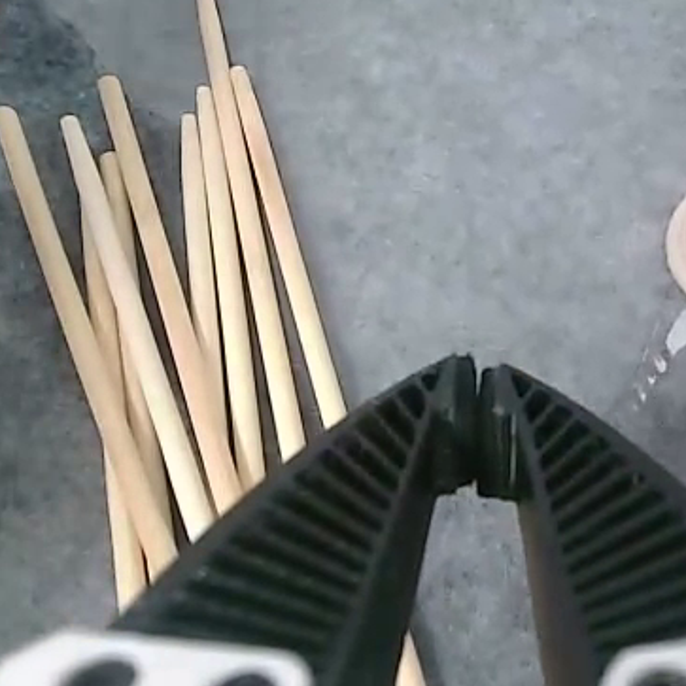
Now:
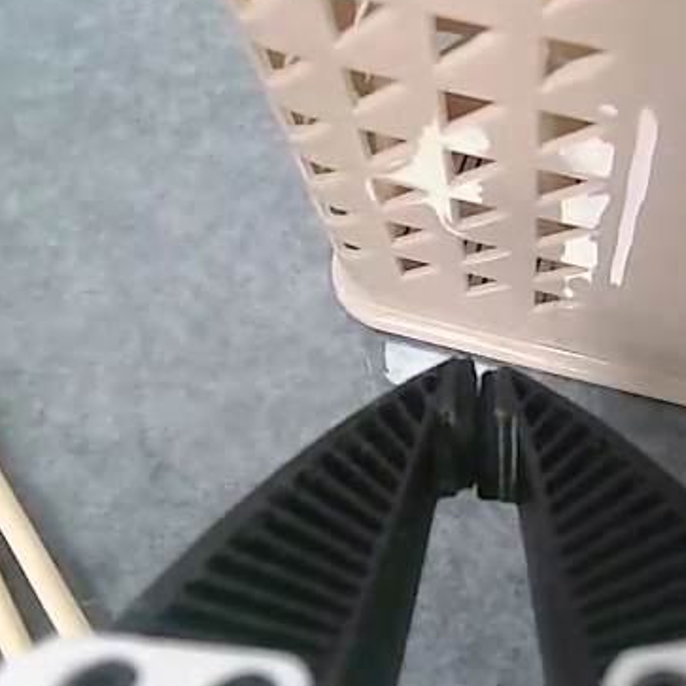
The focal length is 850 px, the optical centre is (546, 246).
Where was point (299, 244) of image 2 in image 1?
[638, 194]
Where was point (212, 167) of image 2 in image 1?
[567, 89]
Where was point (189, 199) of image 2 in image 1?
[539, 114]
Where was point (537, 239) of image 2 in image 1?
out of view
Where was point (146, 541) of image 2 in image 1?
hidden
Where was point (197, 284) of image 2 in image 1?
[529, 200]
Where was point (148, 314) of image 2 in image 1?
[478, 215]
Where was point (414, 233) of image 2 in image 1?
out of view
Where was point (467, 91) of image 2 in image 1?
out of view
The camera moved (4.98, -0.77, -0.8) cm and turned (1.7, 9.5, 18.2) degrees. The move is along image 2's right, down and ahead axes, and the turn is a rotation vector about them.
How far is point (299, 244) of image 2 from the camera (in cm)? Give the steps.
Same point in image 1: (638, 194)
Lens distortion: small
Corrected for the turn = (638, 194) rotated by (-1.7, -9.5, -18.2) degrees = (482, 215)
Disparity in x = 482 - 299 = 183 px
Pixels from centre = 482 - 546 = -64 px
Depth = (focal length * move right - pixels from centre * move ahead) / disparity = (850 * 4.98 - (-64) * (-0.8)) / 183 = (4233 - 51.2) / 183 = 4181.8 / 183 = 22.9 cm
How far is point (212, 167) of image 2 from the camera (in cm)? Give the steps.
Same point in image 1: (567, 89)
Lens distortion: small
Corrected for the turn = (567, 89) rotated by (-1.7, -9.5, -18.2) degrees = (381, 136)
Disparity in x = 381 - 212 = 169 px
Pixels from centre = 381 - 546 = -165 px
Depth = (focal length * move right - pixels from centre * move ahead) / disparity = (850 * 4.98 - (-165) * (-0.8)) / 169 = (4233 - 132) / 169 = 4101 / 169 = 24.3 cm
